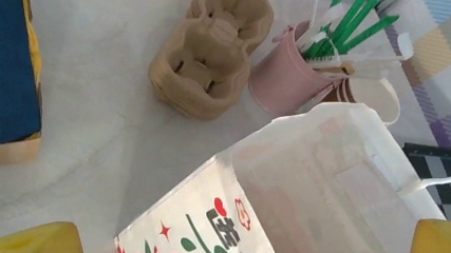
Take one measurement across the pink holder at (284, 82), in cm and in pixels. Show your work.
Real span ≈ 8.6 cm
Edge pixels: (273, 49), (308, 101)
Span in pixels = √((308 - 273)² + (101 - 49)²) = 63 px
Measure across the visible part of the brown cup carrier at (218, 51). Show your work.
Real span ≈ 10.2 cm
Edge pixels: (178, 25), (250, 72)
Span in pixels = √((250 - 178)² + (72 - 25)²) = 86 px
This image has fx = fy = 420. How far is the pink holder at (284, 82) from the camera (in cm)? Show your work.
Distance from the camera = focal length · real span / span in pixels = 420 · 8.6 / 63 = 57.3 cm
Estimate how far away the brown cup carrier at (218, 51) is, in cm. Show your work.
Distance from the camera = focal length · real span / span in pixels = 420 · 10.2 / 86 = 49.8 cm
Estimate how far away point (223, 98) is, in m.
0.473
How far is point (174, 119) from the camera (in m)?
0.519
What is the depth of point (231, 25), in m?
0.531
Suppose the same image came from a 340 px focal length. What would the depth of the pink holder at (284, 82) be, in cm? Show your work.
Distance from the camera = focal length · real span / span in pixels = 340 · 8.6 / 63 = 46.4 cm
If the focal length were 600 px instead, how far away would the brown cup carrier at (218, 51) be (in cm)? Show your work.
Distance from the camera = focal length · real span / span in pixels = 600 · 10.2 / 86 = 71.2 cm
